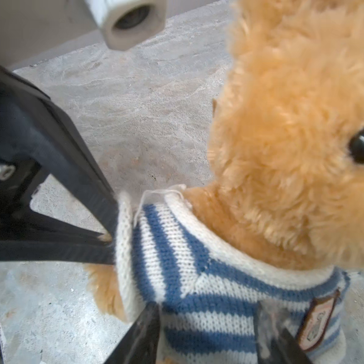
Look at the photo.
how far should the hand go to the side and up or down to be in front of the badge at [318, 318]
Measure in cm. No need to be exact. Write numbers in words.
Right: five centimetres, down: zero centimetres.
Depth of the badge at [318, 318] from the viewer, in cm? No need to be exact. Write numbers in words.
Ten centimetres.
